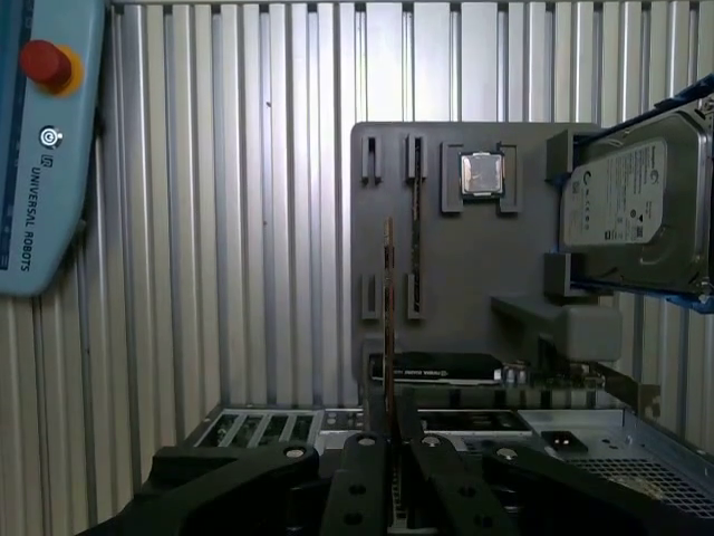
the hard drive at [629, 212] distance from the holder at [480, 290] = 127 millimeters.
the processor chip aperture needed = 33 millimeters.
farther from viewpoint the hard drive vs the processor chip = The processor chip.
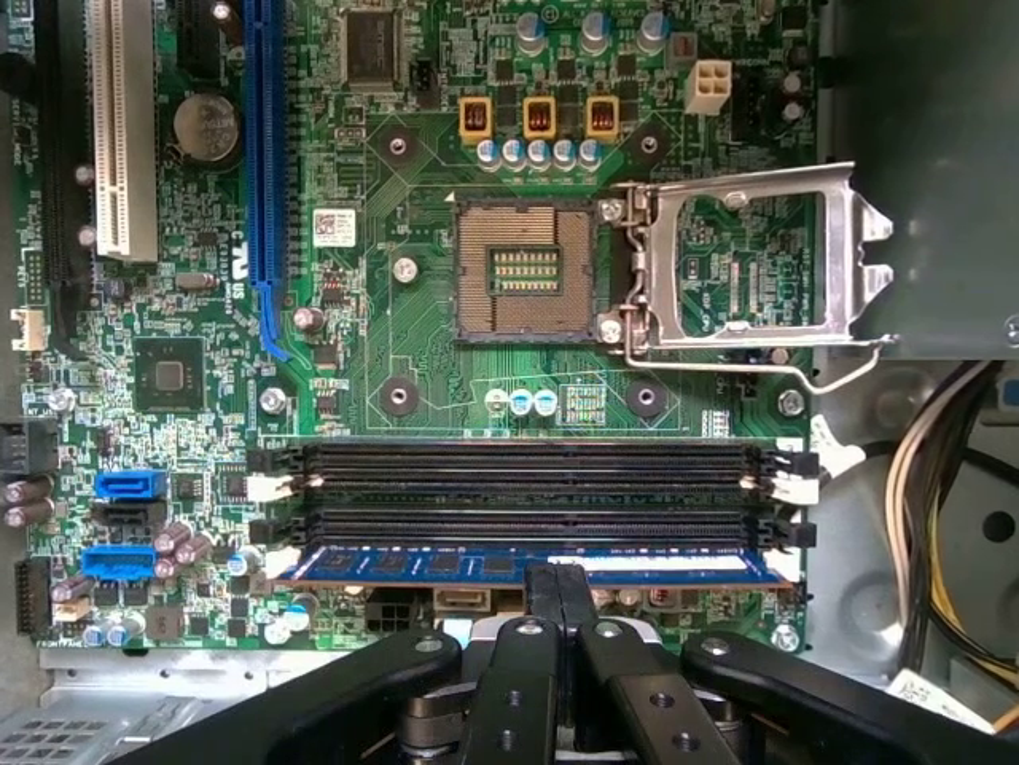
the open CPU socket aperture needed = 40 millimeters.
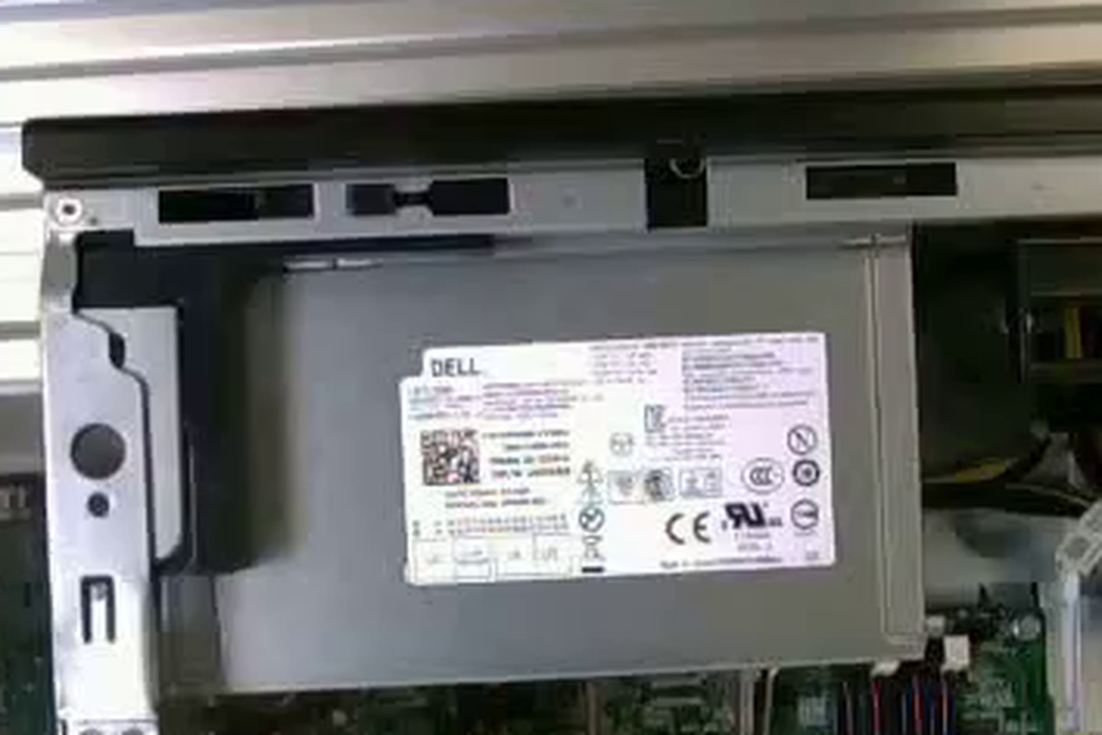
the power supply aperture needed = 77 millimeters.
